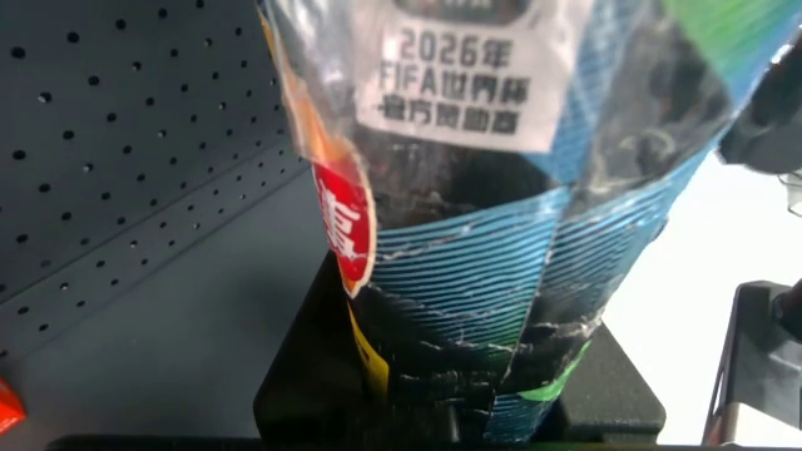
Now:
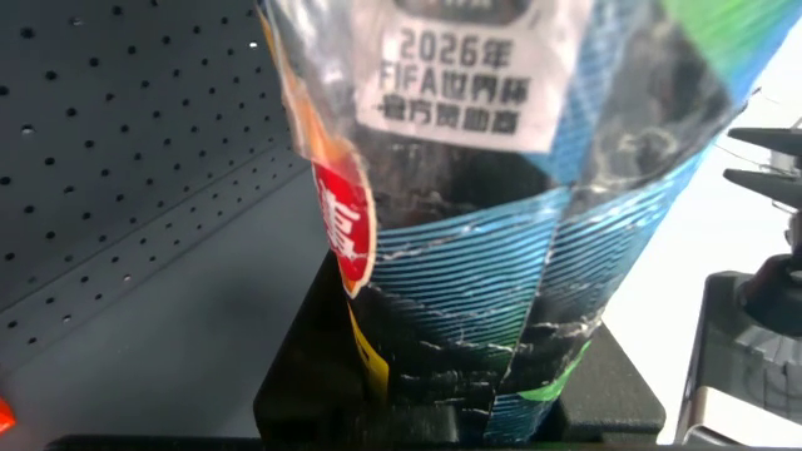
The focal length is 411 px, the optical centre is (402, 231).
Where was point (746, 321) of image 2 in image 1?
[782, 335]
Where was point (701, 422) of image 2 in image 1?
[732, 440]
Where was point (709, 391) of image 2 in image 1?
[741, 407]
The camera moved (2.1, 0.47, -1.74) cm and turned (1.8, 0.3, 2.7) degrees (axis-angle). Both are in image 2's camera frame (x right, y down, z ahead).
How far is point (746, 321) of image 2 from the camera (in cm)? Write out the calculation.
In image 1: (782, 335)
Lens distortion: small
Without the rotation = (782, 335) rotated by (-1.8, -0.3, -2.7) degrees = (786, 330)
Shift in x = 786 - 746 = 40 px
Pixels from centre = 786 - 402 = 384 px
Depth = (focal length · move right - pixels from centre · move ahead) / shift = (411 · 2.1 - 384 · (-1.74)) / 40 = (863.1 - (-668.16)) / 40 = 1531.26 / 40 = 38.3 cm
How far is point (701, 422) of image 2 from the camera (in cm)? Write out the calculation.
In image 1: (732, 440)
Lens distortion: small
Without the rotation = (732, 440) rotated by (-1.8, -0.3, -2.7) degrees = (744, 440)
Shift in x = 744 - 701 = 43 px
Pixels from centre = 744 - 402 = 342 px
Depth = (focal length · move right - pixels from centre · move ahead) / shift = (411 · 2.1 - 342 · (-1.74)) / 43 = (863.1 - (-595.08)) / 43 = 1458.18 / 43 = 33.9 cm
